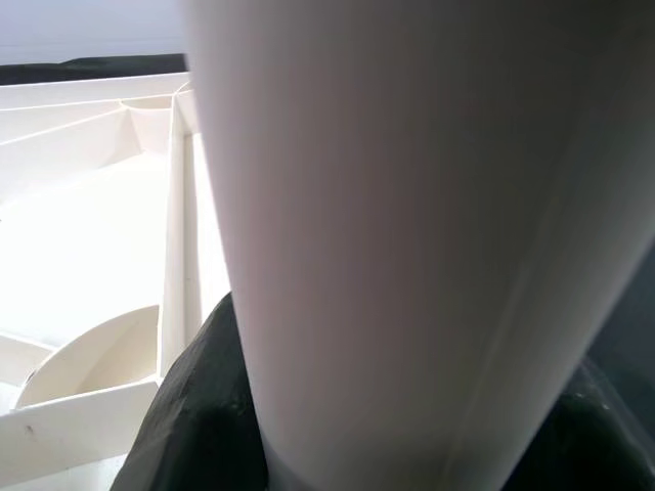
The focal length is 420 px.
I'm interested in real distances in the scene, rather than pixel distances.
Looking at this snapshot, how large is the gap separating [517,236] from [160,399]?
54mm

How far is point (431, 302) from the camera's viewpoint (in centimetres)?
5.3

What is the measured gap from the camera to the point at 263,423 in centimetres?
6.1

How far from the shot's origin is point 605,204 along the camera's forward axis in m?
0.049

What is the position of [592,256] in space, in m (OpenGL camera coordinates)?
(0.034, -0.002, -0.053)

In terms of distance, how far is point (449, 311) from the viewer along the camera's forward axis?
54 mm

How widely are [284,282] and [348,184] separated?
0.057 feet

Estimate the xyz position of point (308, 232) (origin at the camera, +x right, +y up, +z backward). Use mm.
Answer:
(-2, 1, -51)

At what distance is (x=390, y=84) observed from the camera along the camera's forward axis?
0.042 meters

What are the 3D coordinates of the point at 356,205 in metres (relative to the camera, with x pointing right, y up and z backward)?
(0.003, 0.004, -0.048)

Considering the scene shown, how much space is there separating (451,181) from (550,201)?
12 millimetres

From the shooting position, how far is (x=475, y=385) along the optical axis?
0.196 feet

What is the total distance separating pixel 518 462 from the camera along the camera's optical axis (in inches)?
2.47

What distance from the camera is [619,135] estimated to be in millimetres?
45

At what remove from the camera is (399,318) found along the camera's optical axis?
0.055 m

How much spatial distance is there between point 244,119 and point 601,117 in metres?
0.039
